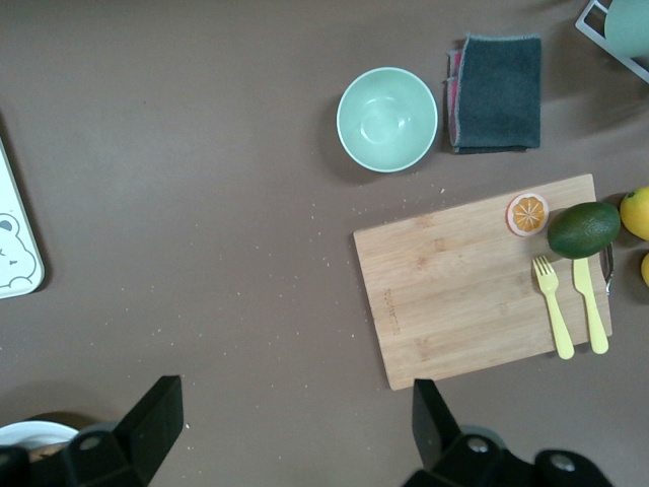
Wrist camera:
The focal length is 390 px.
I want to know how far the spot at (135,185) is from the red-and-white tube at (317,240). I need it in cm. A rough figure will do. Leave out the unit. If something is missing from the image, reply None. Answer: None
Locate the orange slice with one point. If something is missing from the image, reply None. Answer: (526,214)
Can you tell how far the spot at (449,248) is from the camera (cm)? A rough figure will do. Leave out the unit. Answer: 53
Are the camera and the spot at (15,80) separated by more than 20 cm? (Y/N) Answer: Y
